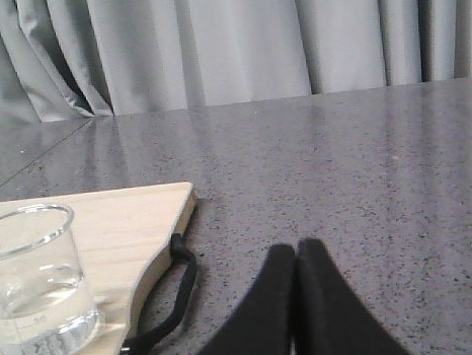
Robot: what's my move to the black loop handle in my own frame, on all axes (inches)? left 3.1, down 4.1, forward 3.6
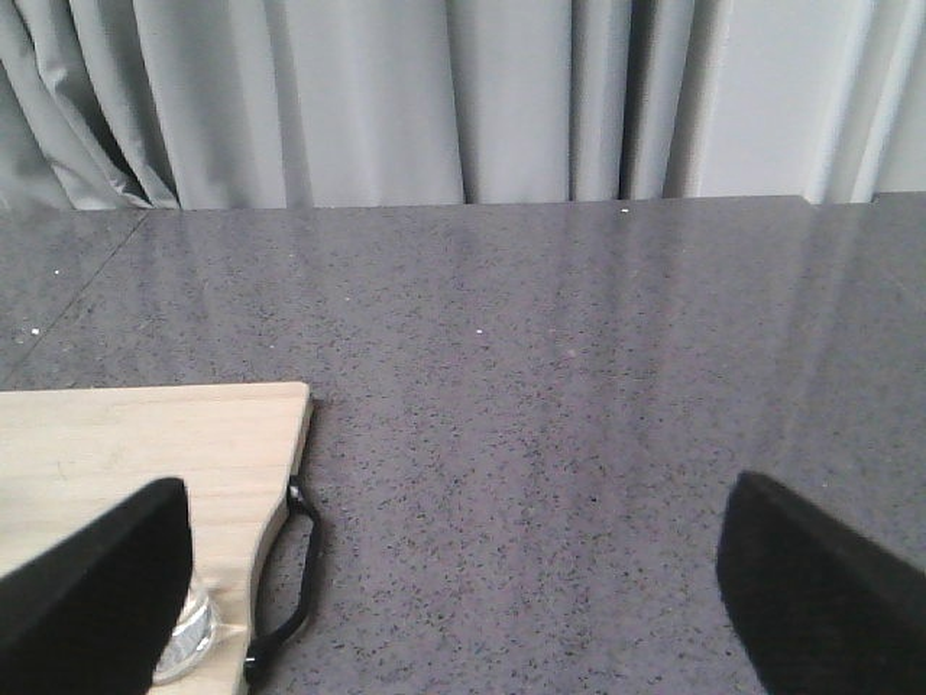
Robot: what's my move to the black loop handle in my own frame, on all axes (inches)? left 3.3, down 6.3, forward 5.5
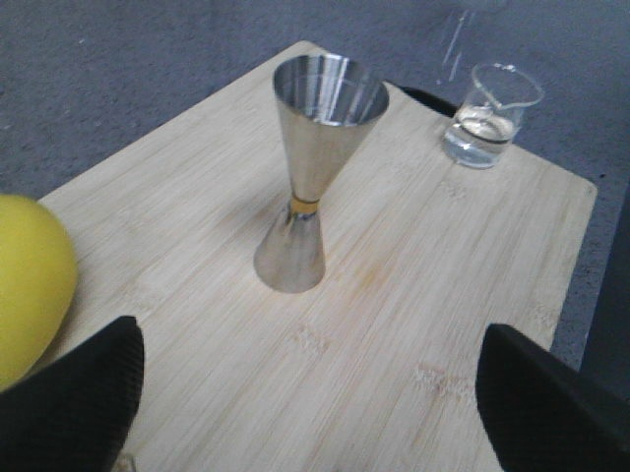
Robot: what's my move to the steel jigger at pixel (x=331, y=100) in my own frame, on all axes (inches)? right 0.3, up 1.8, forward 4.6
